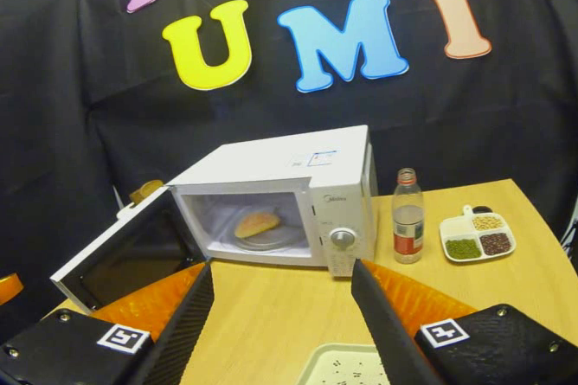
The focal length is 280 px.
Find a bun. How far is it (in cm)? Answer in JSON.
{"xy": [258, 223], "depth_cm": 66.0}
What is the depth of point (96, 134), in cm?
100.1
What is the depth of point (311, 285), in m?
0.479
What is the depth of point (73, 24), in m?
0.910
